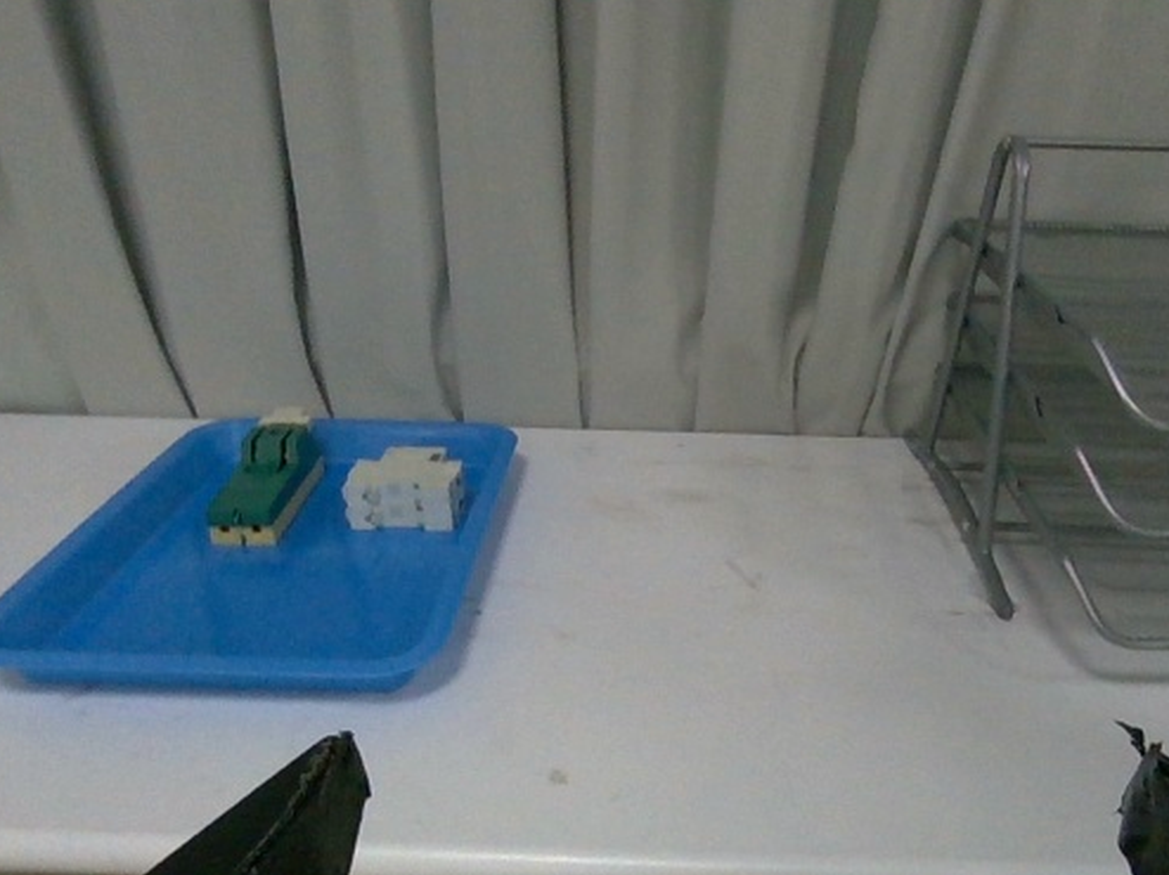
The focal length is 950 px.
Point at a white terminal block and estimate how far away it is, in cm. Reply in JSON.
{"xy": [415, 485], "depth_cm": 64.4}
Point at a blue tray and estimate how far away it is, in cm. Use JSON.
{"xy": [136, 601], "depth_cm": 58.4}
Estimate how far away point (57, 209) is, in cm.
68.8
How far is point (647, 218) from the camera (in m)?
0.69
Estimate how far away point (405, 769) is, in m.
0.46
